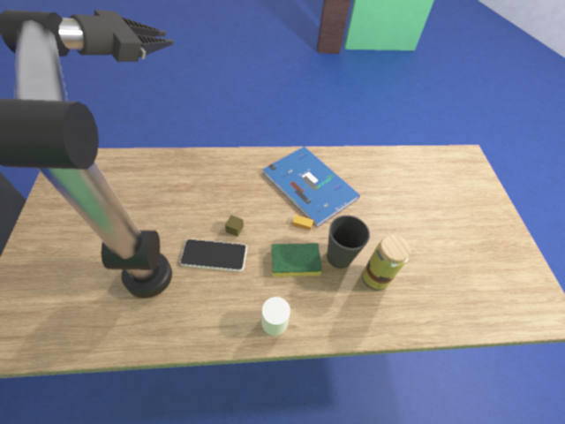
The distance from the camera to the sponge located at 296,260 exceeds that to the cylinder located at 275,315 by 12.1 centimeters.
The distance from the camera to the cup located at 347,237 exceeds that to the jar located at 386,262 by 12.3 centimeters.
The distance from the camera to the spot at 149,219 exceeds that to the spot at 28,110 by 47.5 centimeters.
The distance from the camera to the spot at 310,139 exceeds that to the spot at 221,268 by 129.6 centimeters.
